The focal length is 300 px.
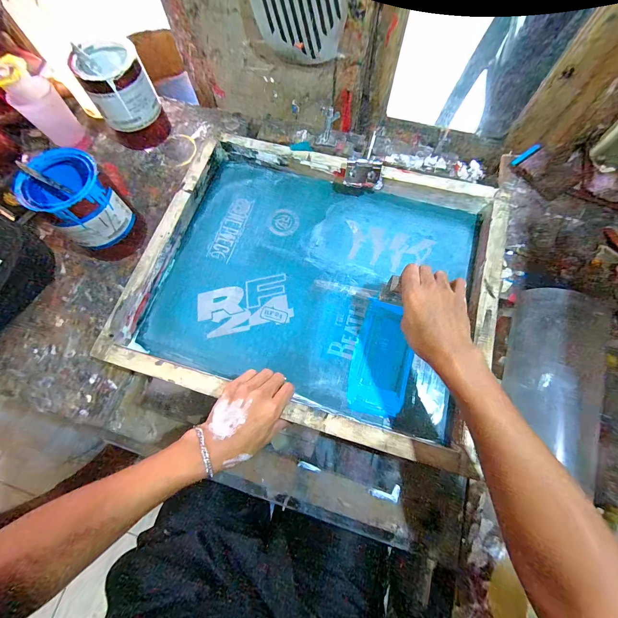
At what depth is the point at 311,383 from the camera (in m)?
0.44

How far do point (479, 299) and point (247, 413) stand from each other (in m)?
0.37

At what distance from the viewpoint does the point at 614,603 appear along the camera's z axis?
0.661 ft

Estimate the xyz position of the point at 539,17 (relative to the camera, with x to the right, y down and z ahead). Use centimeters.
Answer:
(42.4, -53.7, 54.6)

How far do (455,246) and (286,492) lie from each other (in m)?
0.47

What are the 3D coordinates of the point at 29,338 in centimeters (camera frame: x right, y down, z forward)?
(-45.2, 4.8, 48.0)

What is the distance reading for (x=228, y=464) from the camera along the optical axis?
0.33 meters

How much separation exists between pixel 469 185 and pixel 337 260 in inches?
10.20

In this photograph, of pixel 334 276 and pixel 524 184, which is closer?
pixel 334 276

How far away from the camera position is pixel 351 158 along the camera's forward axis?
510 mm

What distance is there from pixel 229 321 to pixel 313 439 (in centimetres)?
22.2

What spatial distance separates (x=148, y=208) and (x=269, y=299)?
1.014 feet

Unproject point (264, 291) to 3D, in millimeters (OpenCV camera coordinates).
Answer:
(-74, -28, 495)

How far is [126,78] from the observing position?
0.51 metres

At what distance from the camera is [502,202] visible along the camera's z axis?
493 mm

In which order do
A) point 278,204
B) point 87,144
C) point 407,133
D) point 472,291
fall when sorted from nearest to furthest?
1. point 472,291
2. point 278,204
3. point 87,144
4. point 407,133

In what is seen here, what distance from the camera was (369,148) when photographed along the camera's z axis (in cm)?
52.7

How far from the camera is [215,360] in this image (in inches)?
18.11

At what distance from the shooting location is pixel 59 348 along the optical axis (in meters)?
0.47

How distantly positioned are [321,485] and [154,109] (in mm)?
729

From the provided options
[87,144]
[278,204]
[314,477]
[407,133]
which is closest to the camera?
[314,477]

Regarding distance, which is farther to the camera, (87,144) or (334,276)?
(87,144)

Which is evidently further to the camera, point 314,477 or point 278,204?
point 278,204
